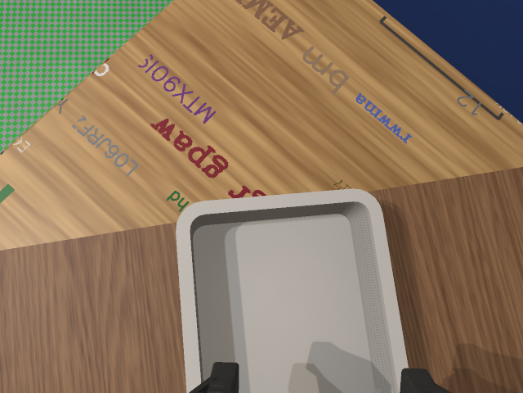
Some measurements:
Which horizontal and vertical shift centers the end effector on the tray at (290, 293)? A rough figure will do. -> 8mm left and 2mm up
lateral offset of the surface at (485, 98) from the gripper fingers? A rough figure will do. -> 123mm right
what in-plane offset gets the end effector aligned with the surface at (407, 250) in the wrist cam view
A rough figure will do. -> 62mm right and 21mm up
how far ahead along the gripper direction is the tray
A rough figure will do. -> 82mm
